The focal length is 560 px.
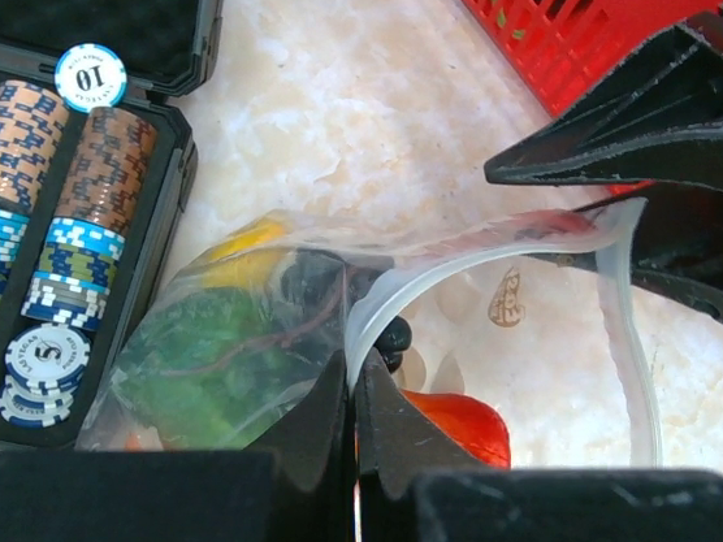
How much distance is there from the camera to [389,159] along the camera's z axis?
16.09 inches

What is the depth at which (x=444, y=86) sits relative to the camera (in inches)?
16.95

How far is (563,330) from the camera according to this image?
1.298ft

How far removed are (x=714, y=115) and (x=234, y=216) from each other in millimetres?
286

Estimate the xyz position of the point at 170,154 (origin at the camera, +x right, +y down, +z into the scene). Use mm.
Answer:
(-112, -69, 332)

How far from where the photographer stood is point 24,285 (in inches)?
11.58

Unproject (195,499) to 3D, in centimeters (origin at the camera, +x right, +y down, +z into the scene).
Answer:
(-0.9, 1.3, 3.2)

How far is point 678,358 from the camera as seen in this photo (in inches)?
15.89

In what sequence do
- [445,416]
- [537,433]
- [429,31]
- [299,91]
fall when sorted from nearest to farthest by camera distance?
1. [445,416]
2. [537,433]
3. [299,91]
4. [429,31]

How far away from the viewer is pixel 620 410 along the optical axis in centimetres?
38.8

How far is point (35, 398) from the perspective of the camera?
0.939 ft

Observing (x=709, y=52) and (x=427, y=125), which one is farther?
(x=427, y=125)

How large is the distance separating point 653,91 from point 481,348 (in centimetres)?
22.9

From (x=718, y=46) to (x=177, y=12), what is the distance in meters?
0.28

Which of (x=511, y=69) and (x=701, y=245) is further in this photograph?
(x=511, y=69)

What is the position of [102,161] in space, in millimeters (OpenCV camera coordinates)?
(-141, -59, 305)

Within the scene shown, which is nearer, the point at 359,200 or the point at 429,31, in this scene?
the point at 359,200

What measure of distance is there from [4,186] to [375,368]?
261 mm

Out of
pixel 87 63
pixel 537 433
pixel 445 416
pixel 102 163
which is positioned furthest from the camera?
pixel 537 433

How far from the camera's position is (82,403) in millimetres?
290

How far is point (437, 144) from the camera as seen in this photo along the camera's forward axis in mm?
417

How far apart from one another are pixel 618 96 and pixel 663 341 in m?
0.27

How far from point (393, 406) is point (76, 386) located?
0.819 ft
